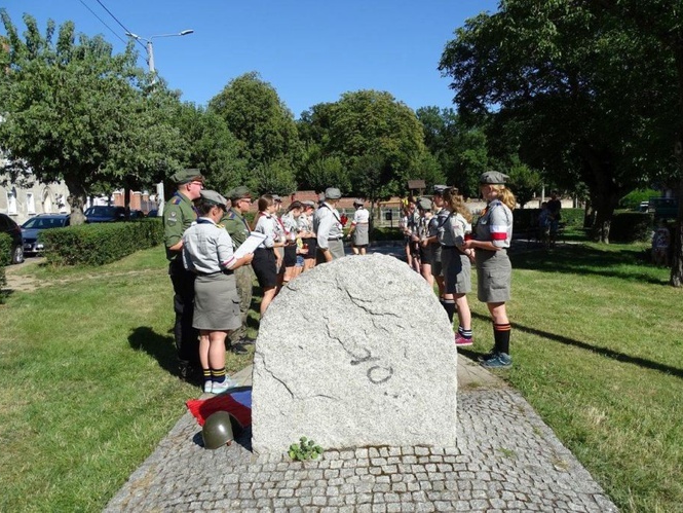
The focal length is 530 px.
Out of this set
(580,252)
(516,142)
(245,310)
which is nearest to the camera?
(245,310)

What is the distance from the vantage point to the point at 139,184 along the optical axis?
26736 millimetres

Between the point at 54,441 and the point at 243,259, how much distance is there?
6.96 ft

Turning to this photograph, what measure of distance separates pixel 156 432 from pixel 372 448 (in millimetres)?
1842

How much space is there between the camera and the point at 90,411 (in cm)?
492

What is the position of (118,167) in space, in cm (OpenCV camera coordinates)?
(-778, -312, 1862)

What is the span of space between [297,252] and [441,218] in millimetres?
3032

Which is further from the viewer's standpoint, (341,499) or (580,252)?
(580,252)

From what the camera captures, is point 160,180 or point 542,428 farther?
point 160,180

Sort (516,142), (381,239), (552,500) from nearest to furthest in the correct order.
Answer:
(552,500), (516,142), (381,239)

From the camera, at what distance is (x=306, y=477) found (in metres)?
3.40

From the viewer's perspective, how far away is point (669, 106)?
12420mm

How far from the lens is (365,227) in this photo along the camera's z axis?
12.4 m

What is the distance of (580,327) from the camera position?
7.51 metres

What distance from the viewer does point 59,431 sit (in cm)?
454

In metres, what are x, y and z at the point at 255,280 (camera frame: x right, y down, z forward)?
(-1.94, 0.53, 11.94)

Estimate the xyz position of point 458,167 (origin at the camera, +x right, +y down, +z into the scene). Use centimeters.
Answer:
(1634, -1246, 7321)

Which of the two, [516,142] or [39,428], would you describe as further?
[516,142]

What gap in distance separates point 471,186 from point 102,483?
229 feet

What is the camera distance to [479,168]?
6830cm

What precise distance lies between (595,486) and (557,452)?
1.35 ft

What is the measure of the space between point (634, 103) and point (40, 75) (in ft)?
58.5

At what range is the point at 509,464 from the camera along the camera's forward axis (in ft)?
11.3
